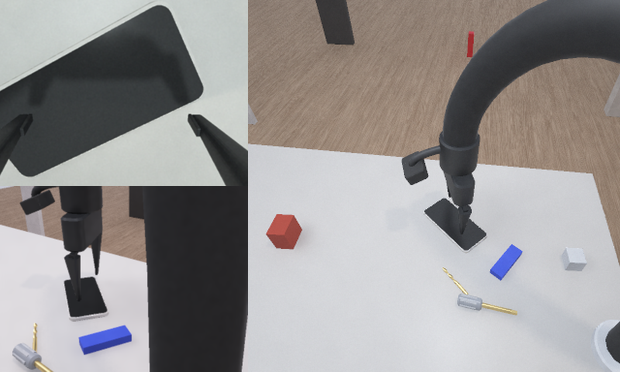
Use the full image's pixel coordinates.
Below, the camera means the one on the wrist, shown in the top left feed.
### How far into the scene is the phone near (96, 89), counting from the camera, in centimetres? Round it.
17 centimetres

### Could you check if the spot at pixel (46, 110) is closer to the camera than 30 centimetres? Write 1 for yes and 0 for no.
1

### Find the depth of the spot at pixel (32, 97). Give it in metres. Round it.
0.17 metres

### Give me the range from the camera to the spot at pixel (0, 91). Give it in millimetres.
162 millimetres

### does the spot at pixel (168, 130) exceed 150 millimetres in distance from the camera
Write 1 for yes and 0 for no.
1

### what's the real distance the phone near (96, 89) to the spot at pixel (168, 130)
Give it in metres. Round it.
0.06 metres

